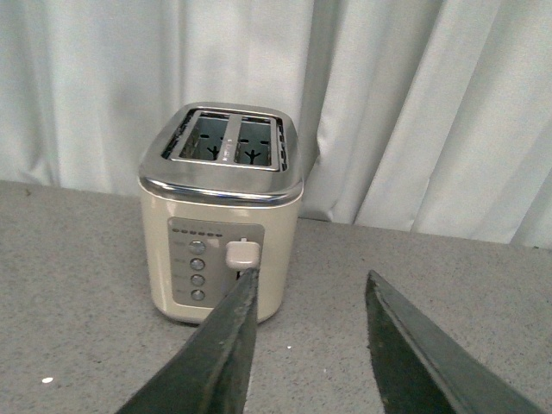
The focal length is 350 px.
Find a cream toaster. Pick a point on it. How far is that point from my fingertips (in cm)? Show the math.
Where the fingertips would meet: pixel (310, 274), depth: about 10.2 cm
Cream toaster: pixel (208, 185), depth: about 28.7 cm
Forward = object depth - fingertip depth = 28.7 - 10.2 = 18.5 cm
Right of the fingertips: about -6.6 cm
Down from the fingertips: about -4.0 cm
Straight-line distance = sqrt(forward^2 + right^2 + down^2) = sqrt(18.5^2 + (-6.6)^2 + (-4.0)^2) = 20.0 cm
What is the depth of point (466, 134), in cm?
50.7
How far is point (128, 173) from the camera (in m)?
0.57
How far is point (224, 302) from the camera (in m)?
0.08
